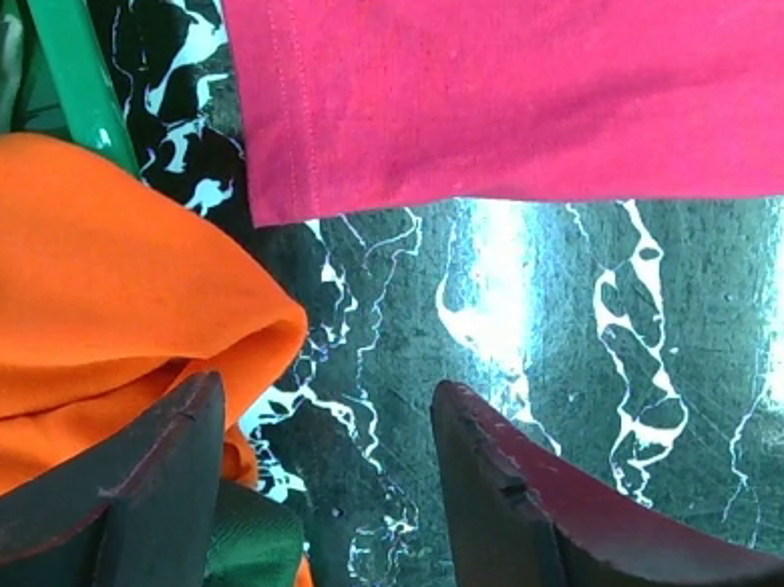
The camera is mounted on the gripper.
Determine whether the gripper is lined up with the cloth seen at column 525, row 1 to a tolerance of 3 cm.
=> nope
